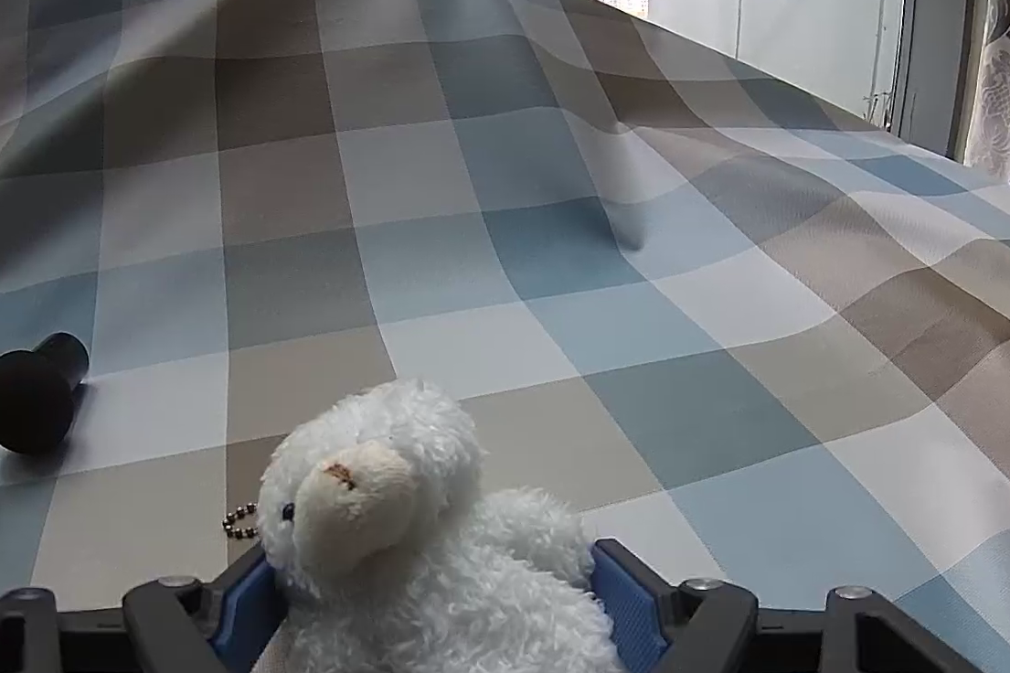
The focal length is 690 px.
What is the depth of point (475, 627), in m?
0.11
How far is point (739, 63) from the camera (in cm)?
45.3
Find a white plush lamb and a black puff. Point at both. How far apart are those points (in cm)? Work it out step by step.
White plush lamb: at (418, 560), depth ≈ 11.4 cm
Black puff: at (32, 393), depth ≈ 20.4 cm
Gap across the image ≈ 14.0 cm
Depth gap = 20.4 - 11.4 = 9.0 cm
Total distance = √(gap across the image² + depth gap²) = √(14.0² + 9.0²) = 16.6 cm
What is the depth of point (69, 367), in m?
0.23
